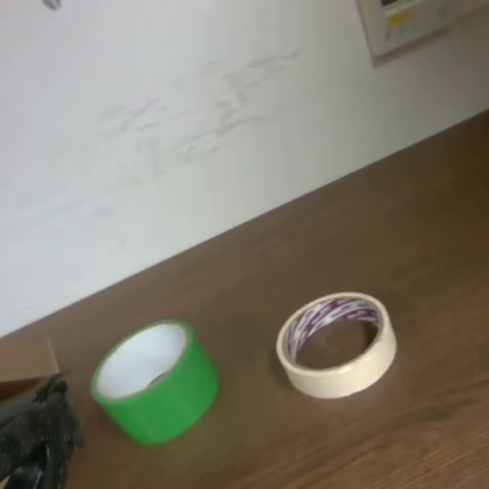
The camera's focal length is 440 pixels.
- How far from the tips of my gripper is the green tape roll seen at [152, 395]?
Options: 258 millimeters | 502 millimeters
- 258 millimeters
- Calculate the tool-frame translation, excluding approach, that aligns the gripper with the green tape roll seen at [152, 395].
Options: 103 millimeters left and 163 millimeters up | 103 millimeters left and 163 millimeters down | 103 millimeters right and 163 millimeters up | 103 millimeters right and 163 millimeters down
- 103 millimeters left and 163 millimeters down
